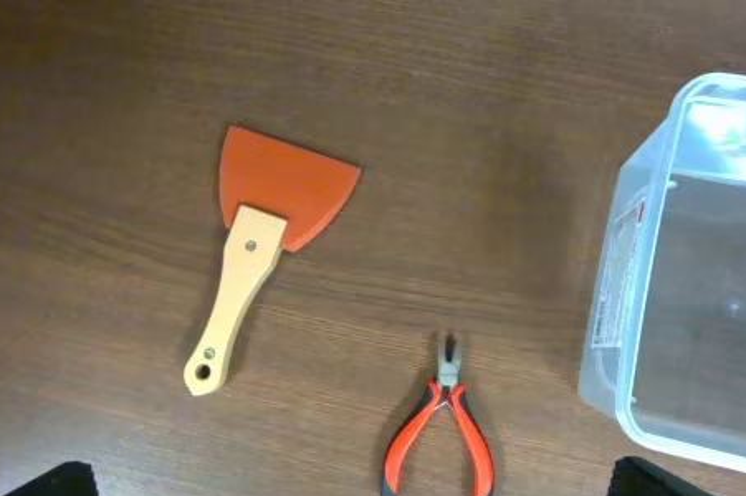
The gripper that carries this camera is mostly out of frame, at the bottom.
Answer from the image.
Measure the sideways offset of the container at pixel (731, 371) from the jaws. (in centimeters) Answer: 23.9cm right
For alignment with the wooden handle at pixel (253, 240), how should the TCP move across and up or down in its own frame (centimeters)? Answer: 6.8cm left / 5.1cm down
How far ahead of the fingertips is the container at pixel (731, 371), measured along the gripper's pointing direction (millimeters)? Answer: About 214mm
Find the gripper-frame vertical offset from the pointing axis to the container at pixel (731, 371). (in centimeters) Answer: 11.8cm down
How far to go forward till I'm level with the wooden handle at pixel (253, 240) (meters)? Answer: About 0.268m
